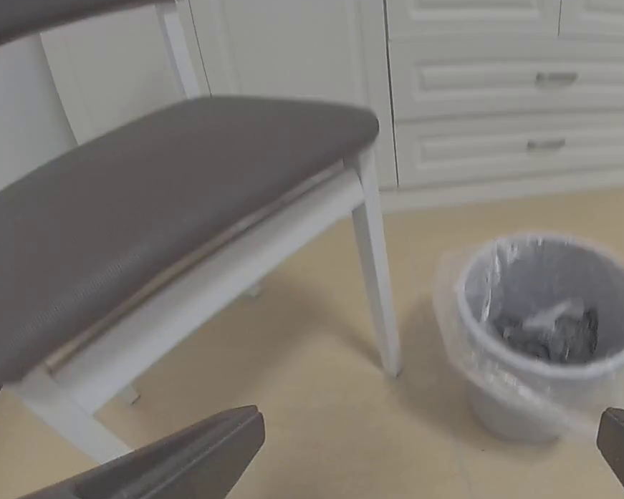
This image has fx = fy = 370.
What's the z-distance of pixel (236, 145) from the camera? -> Maybe 329 millimeters.
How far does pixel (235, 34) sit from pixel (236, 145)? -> I get 550 millimeters.
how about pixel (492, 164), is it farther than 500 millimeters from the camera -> yes
